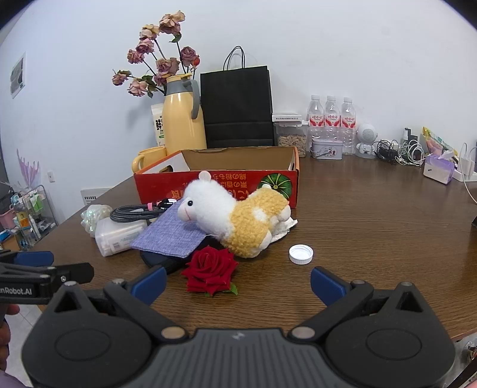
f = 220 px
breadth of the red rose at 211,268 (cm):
5
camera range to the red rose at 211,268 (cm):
22
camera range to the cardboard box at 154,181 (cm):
41
